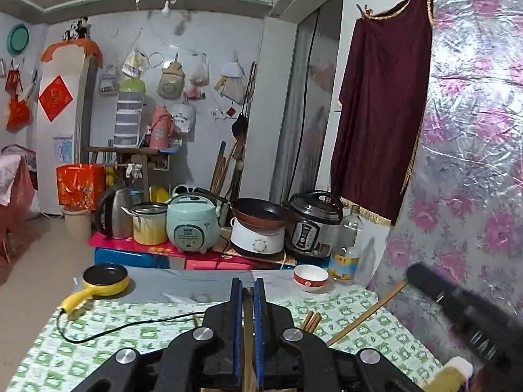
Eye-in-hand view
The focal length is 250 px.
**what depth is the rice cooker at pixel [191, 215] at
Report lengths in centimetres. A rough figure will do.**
90cm

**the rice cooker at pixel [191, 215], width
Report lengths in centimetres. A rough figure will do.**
20cm

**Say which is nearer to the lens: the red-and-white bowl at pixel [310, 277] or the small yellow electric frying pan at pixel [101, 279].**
The small yellow electric frying pan

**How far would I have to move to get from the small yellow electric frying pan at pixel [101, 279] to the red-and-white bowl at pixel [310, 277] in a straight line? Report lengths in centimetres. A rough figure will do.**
66cm

